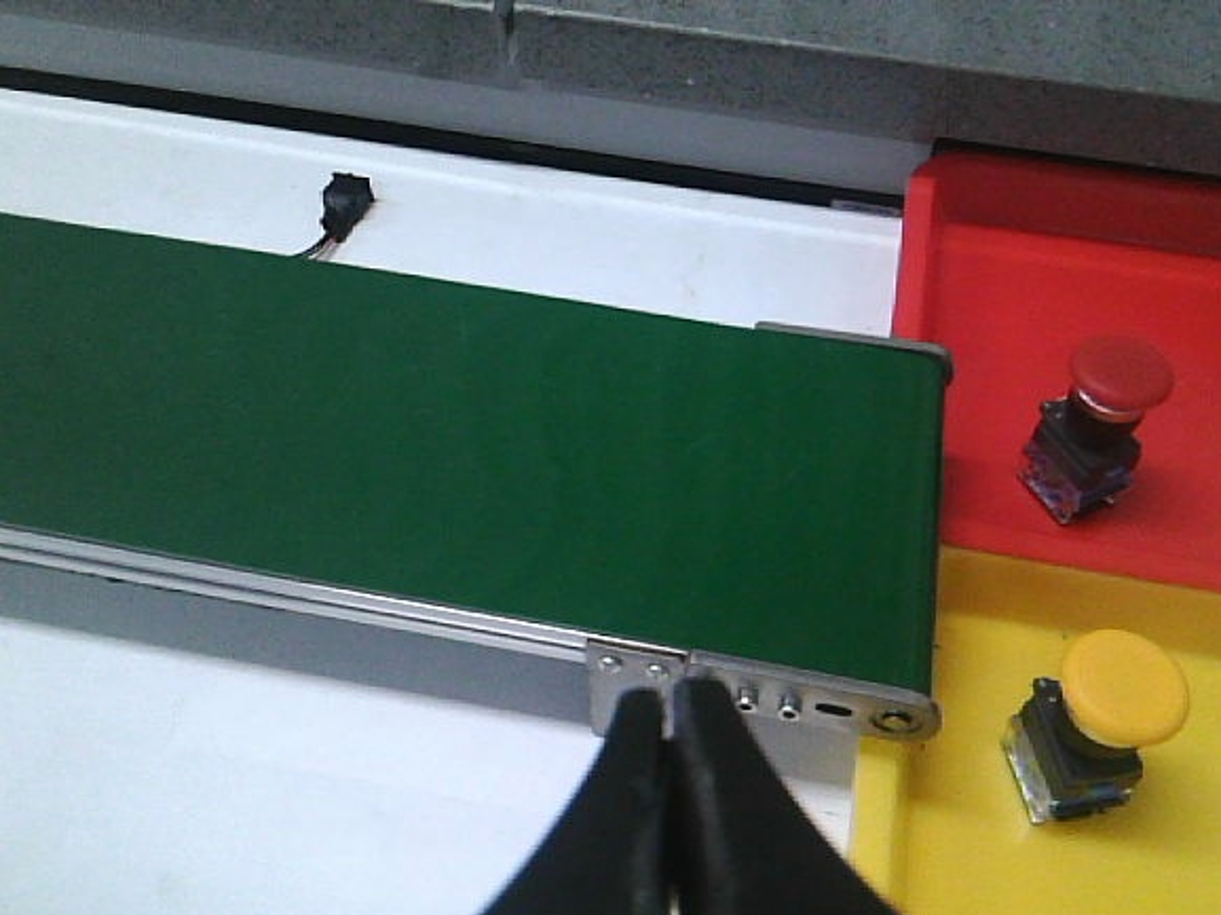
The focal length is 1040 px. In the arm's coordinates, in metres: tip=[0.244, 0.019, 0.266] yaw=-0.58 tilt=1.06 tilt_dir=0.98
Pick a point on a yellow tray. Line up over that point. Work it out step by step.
Yellow tray: at (1196, 897)
Going straight down, the gripper lands: below the image
Gap right in the image ≈ 0.173 m
Gap up in the image ≈ 0.069 m
Image right, in the arm's axes = (cos(yaw), sin(yaw)) = (cos(-0.58), sin(-0.58)) = (0.836, -0.548)
Image up, in the arm's axes = (-sin(yaw), cos(yaw)) = (0.548, 0.836)
Move = gap right × image right + gap up × image up = 0.173 × (0.836, -0.548) + 0.069 × (0.548, 0.836) = (0.182, -0.037) m
New position = tip + move = (0.244, 0.019) + (0.182, -0.037) = (0.426, -0.018) m
Distance to move = √(0.182² + (-0.037)²) = 0.186 m
Lined up to begin with (within 0.02 m)? 0.186 ≥ 0.02, so no
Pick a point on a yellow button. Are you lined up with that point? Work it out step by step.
Yellow button: at (1126, 696)
Going straight down, the gripper lands: below the image
Gap right in the image ≈ 0.135 m
Gap up in the image ≈ 0.103 m
Image right, in the arm's axes = (cos(yaw), sin(yaw)) = (cos(-0.58), sin(-0.58)) = (0.836, -0.548)
Image up, in the arm's axes = (-sin(yaw), cos(yaw)) = (0.548, 0.836)
Move = gap right × image right + gap up × image up = 0.135 × (0.836, -0.548) + 0.103 × (0.548, 0.836) = (0.169, 0.012) m
New position = tip + move = (0.244, 0.019) + (0.169, 0.012) = (0.413, 0.031) m
Distance to move = √(0.169² + 0.012²) = 0.169 m
Lined up (within 0.02 m)? 0.169 ≥ 0.02, so no
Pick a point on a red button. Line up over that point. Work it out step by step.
Red button: at (1122, 375)
Going straight down, the gripper lands: below the image
Gap right in the image ≈ 0.167 m
Gap up in the image ≈ 0.232 m
Image right, in the arm's axes = (cos(yaw), sin(yaw)) = (cos(-0.58), sin(-0.58)) = (0.836, -0.548)
Image up, in the arm's axes = (-sin(yaw), cos(yaw)) = (0.548, 0.836)
Move = gap right × image right + gap up × image up = 0.167 × (0.836, -0.548) + 0.232 × (0.548, 0.836) = (0.267, 0.102) m
New position = tip + move = (0.244, 0.019) + (0.267, 0.102) = (0.511, 0.121) m
Distance to move = √(0.267² + 0.102²) = 0.286 m
Lined up to begin with (within 0.02 m)? 0.286 ≥ 0.02, so no
